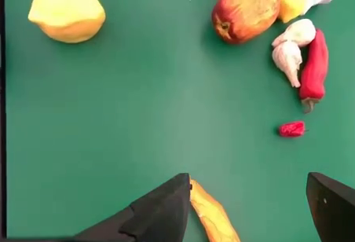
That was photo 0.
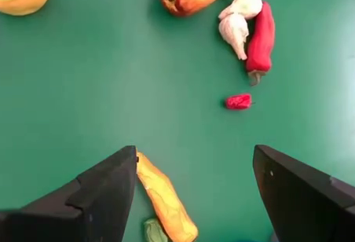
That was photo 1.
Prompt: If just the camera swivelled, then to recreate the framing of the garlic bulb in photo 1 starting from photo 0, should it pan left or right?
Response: Right.

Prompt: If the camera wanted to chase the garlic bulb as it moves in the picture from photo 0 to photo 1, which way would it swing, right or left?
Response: Left.

